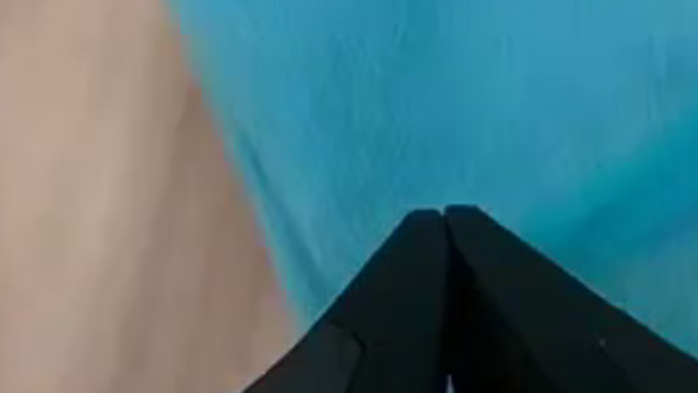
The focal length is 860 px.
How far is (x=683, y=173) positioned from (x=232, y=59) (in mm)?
74

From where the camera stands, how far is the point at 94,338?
0.508ft

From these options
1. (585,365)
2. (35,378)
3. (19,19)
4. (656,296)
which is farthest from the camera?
(19,19)

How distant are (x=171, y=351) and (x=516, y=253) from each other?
7.9 centimetres

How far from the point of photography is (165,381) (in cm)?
14.9

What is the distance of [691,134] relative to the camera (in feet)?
0.429

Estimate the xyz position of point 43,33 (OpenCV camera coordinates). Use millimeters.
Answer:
(-63, -34, 175)

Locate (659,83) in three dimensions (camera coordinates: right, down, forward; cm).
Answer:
(4.9, -1.8, 13.3)

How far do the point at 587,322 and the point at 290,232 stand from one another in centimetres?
7.1

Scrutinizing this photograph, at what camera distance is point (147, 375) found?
0.151 metres

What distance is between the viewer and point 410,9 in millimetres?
141

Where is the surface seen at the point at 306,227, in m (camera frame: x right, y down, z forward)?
(-0.007, 0.004, 0.135)

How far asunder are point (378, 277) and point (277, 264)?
5.5 cm

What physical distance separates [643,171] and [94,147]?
10.0 cm

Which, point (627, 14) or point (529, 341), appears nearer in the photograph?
point (529, 341)

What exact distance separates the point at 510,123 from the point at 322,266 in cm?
3.7

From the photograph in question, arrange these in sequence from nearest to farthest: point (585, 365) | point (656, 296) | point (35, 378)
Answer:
1. point (585, 365)
2. point (656, 296)
3. point (35, 378)

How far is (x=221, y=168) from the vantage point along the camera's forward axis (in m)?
0.157

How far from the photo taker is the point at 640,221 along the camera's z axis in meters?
0.130

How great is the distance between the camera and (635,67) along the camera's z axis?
0.442 ft

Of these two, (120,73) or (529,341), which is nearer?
(529,341)

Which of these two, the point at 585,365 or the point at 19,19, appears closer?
the point at 585,365

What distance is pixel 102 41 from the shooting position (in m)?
0.171
